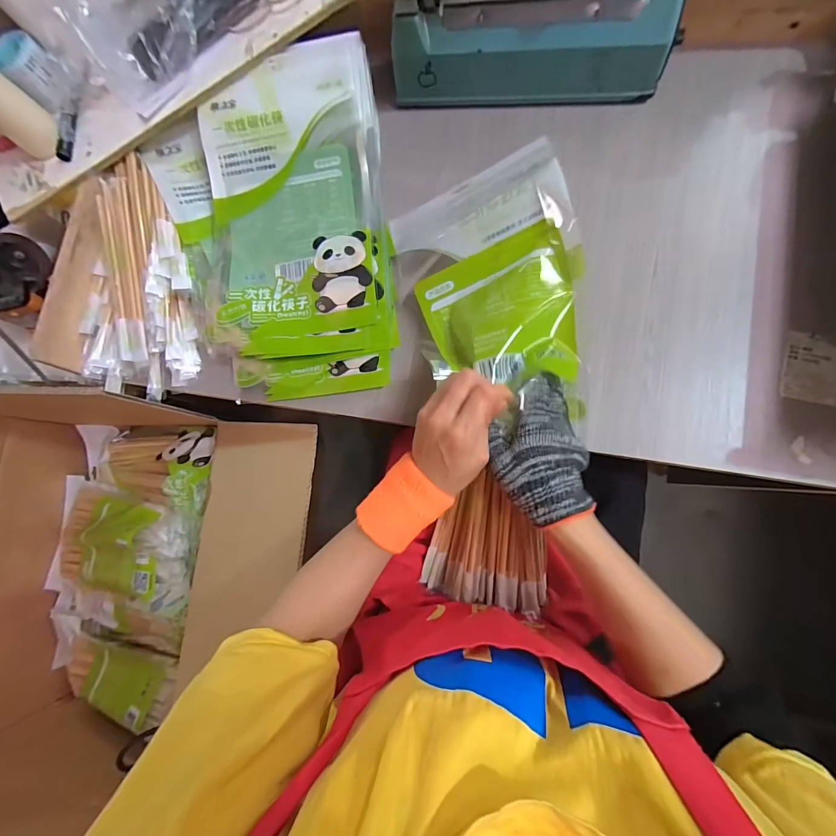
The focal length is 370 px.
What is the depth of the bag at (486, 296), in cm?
39.3
